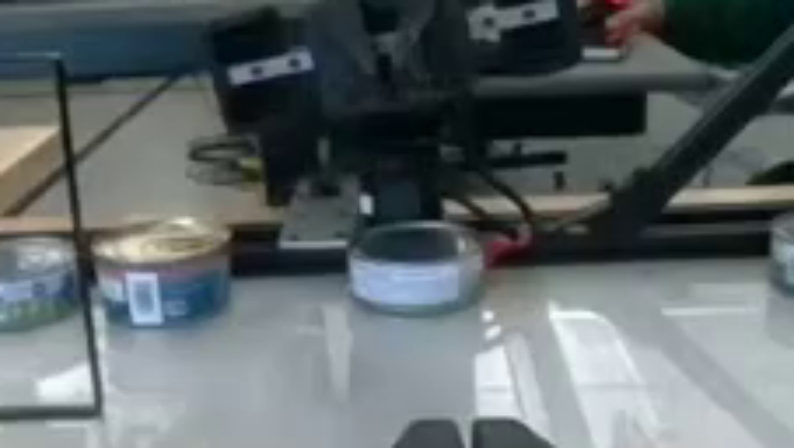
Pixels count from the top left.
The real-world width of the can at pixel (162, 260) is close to 7.8 centimeters.
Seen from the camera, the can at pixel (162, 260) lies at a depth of 67.7 centimeters.
